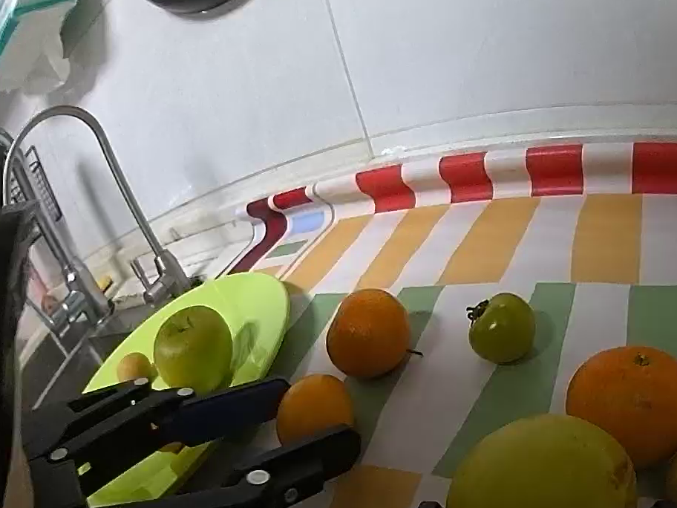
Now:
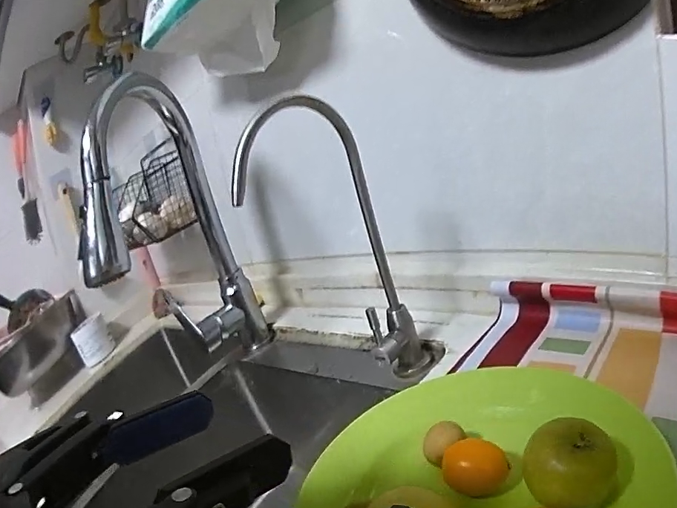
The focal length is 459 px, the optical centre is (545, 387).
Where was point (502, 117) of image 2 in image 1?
[217, 61]
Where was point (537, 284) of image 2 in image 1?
[265, 199]
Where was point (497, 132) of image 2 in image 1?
[216, 75]
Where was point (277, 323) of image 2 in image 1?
[115, 296]
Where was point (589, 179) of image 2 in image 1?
[287, 89]
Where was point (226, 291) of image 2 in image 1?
[69, 279]
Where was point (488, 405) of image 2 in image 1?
hidden
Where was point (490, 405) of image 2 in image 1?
hidden
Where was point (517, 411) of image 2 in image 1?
hidden
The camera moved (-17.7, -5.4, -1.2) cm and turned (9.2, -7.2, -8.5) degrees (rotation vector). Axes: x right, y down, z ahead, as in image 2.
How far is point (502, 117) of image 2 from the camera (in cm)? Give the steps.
Same point in image 1: (217, 61)
Lens distortion: too large to triangulate
Estimated depth ≈ 33.6 cm
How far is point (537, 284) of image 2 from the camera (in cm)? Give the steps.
Same point in image 1: (265, 199)
Lens distortion: too large to triangulate
Estimated depth ≈ 39.7 cm
